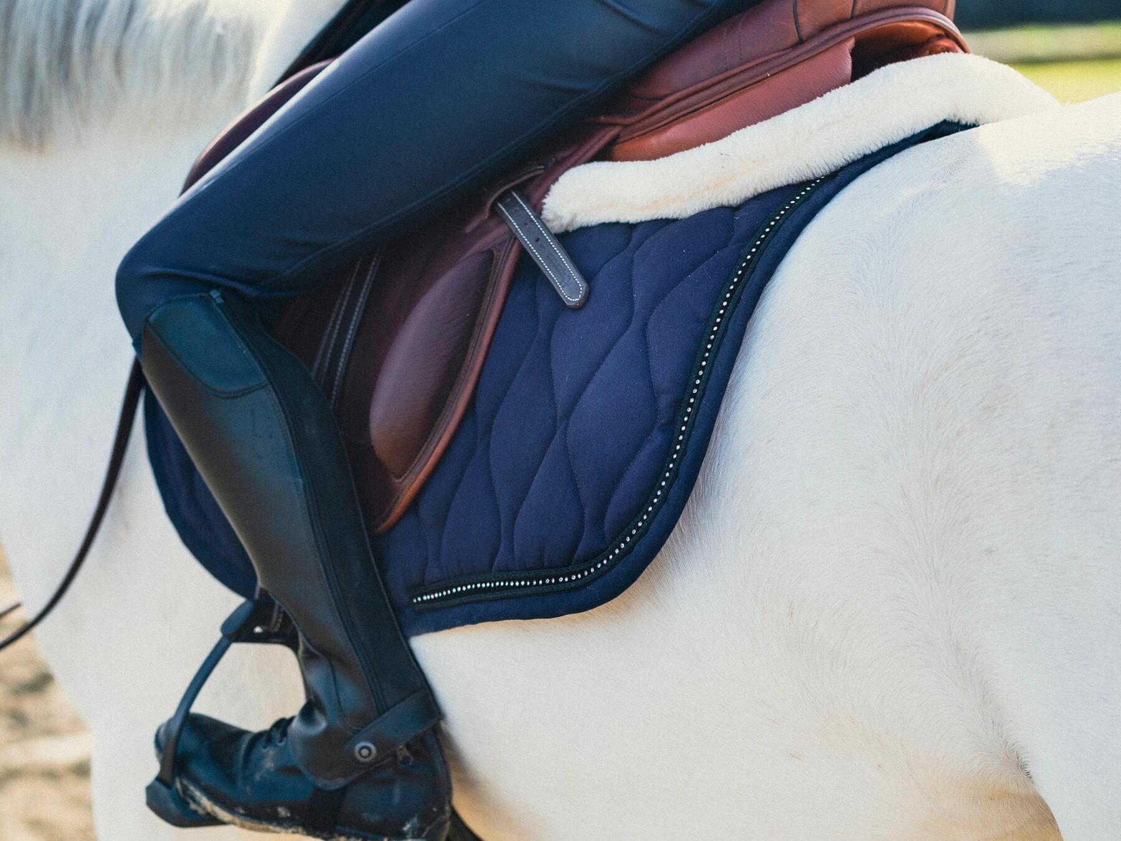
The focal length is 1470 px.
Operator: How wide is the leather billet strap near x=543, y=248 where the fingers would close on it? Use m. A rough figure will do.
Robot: 0.02 metres
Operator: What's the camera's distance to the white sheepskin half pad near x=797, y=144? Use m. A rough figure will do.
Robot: 0.90 metres
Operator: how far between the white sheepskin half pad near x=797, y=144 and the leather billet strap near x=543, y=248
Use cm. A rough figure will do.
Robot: 18 centimetres
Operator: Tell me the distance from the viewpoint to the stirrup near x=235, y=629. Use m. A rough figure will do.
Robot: 1.07 metres
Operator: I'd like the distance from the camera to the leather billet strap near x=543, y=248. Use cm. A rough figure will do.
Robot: 97 centimetres
